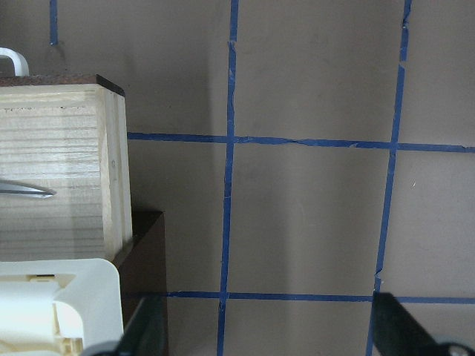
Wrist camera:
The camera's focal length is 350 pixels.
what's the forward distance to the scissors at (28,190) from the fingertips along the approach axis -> 223 mm.
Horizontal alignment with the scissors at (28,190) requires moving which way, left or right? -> Left, judging by the image.
